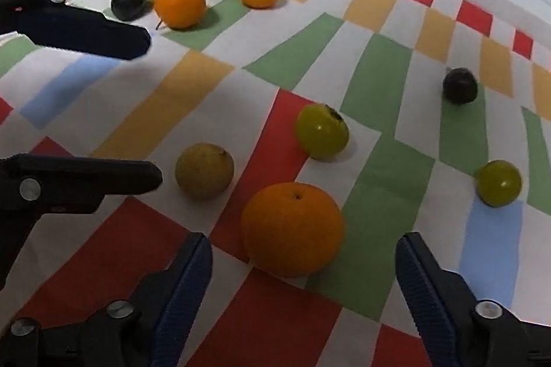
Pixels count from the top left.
The small brownish-yellow fruit at pixel x=205, y=165 or the big orange at pixel x=290, y=225: which is more compact in the real world? The small brownish-yellow fruit
Taking the big orange at pixel x=290, y=225 as the reference point, is the small brownish-yellow fruit at pixel x=205, y=165 to the right or to the left in the picture? Left
Direction in the image for moving the dark round fruit at pixel x=461, y=89 to the small brownish-yellow fruit at pixel x=205, y=165? Answer up or down. Down
So to get the dark round fruit at pixel x=461, y=89 to the small brownish-yellow fruit at pixel x=205, y=165, are we moving it closer to the camera or farther from the camera? Closer
What depth direction, closer to the camera or farther from it, takes the big orange at pixel x=290, y=225 to the dark round fruit at pixel x=461, y=89? Farther
What horizontal direction, left or right, takes the dark round fruit at pixel x=461, y=89 to the small brownish-yellow fruit at pixel x=205, y=165 in this picture? Left
